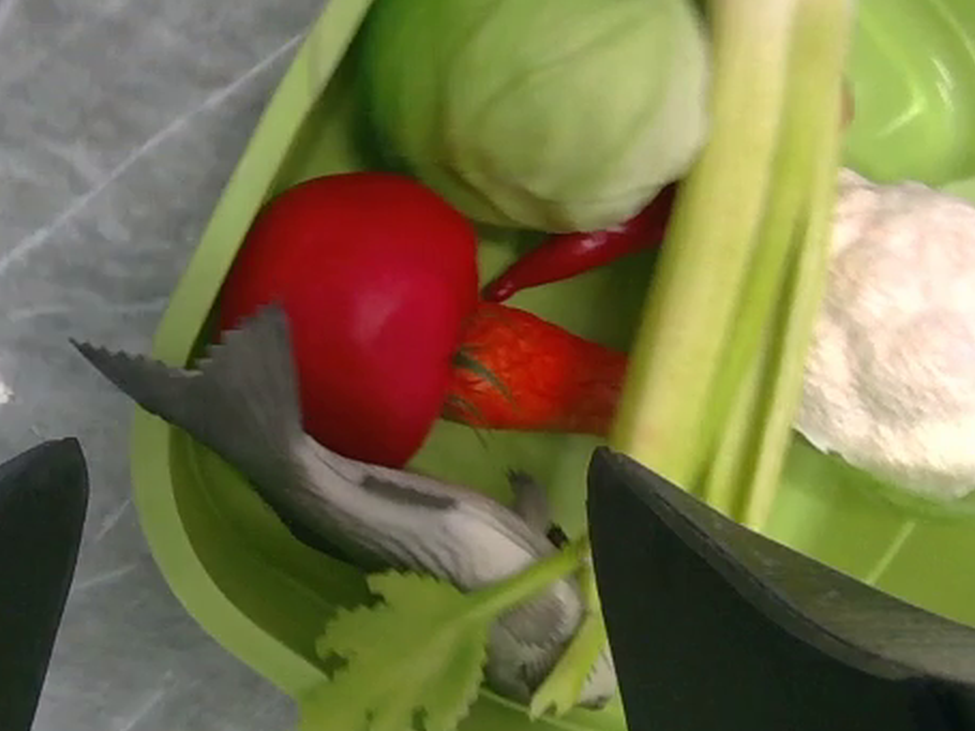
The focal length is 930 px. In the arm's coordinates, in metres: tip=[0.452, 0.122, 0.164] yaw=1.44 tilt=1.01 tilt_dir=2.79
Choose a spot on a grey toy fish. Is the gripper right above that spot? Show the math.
Grey toy fish: at (391, 517)
Going straight down, the gripper lands at: (268, 458)
Gap right in the picture ≈ 0.033 m
Gap up in the picture ≈ -0.014 m
Picture right, in the arm's axes = (cos(yaw), sin(yaw)) = (cos(1.44), sin(1.44)) = (0.130, 0.991)
Picture up, in the arm's axes = (-sin(yaw), cos(yaw)) = (-0.991, 0.130)
Move = gap right * picture right + gap up * picture up = 0.033 * (0.130, 0.991) + (-0.014) * (-0.991, 0.130) = (0.018, 0.031) m
New position = tip + move = (0.452, 0.122) + (0.018, 0.031) = (0.470, 0.153) m
Length of the move = sqrt(0.018^2 + 0.031^2) = 0.036 m
Lined up (within 0.02 m)? 0.036 >= 0.02, so no
